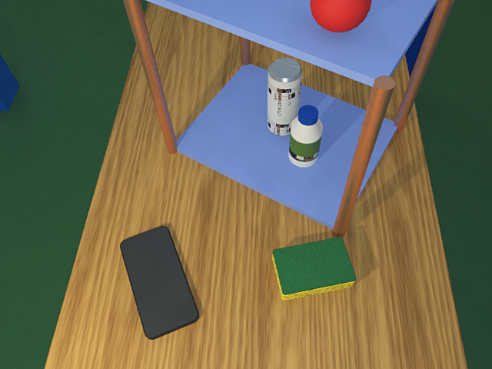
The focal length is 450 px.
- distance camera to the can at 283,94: 69.4 cm
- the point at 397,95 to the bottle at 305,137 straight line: 26.5 cm
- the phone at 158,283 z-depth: 64.4 cm
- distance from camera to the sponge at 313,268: 62.6 cm
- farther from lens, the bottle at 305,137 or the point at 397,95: the point at 397,95
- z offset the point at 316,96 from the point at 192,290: 18.5 cm
